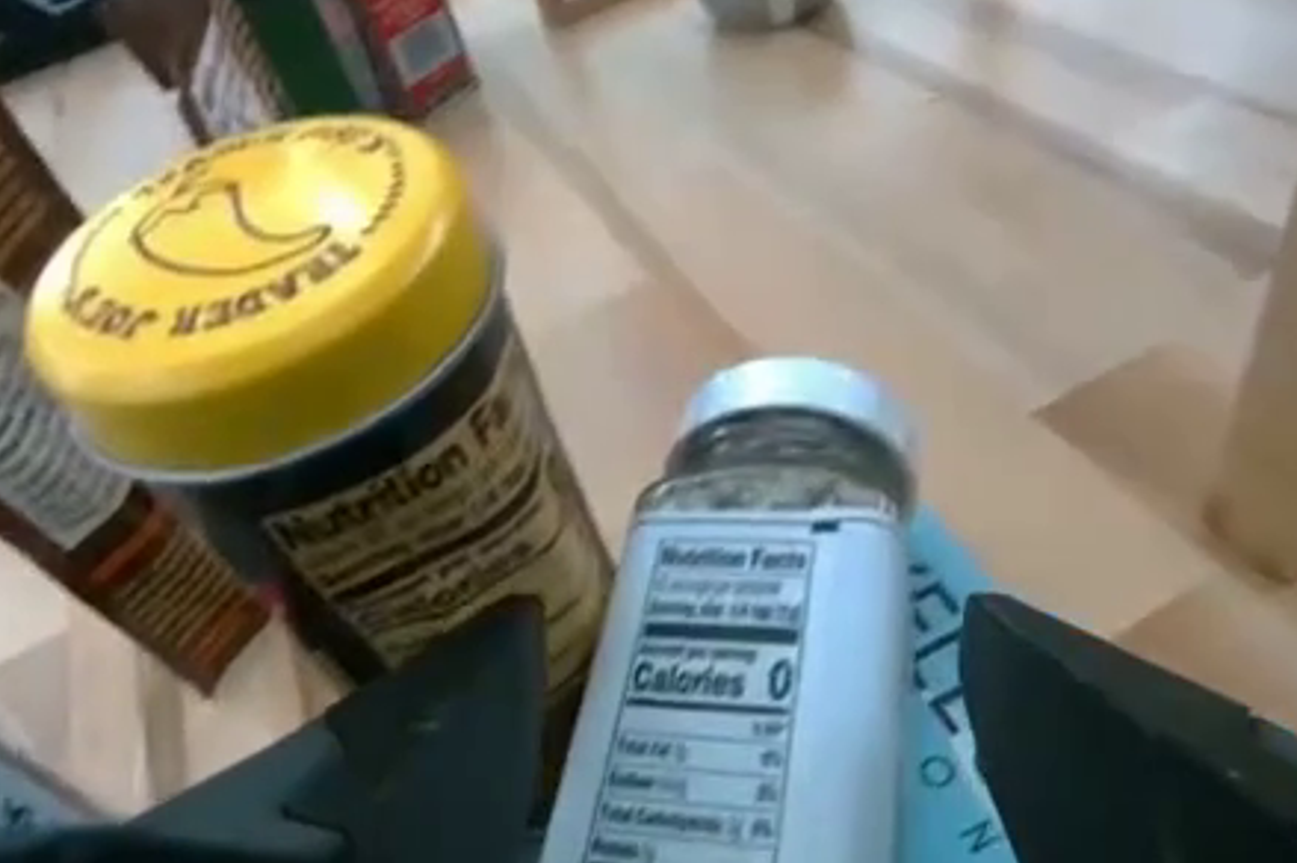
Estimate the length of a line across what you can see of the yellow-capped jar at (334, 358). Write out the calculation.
Physical size ≈ 7.8 cm
Opposite edges: (141, 184), (605, 604)
Size in the image = sqrt((605 - 141)^2 + (604 - 184)^2) = 626 px
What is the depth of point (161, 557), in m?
0.195
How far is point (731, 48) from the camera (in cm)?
37.6
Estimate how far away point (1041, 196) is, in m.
0.270
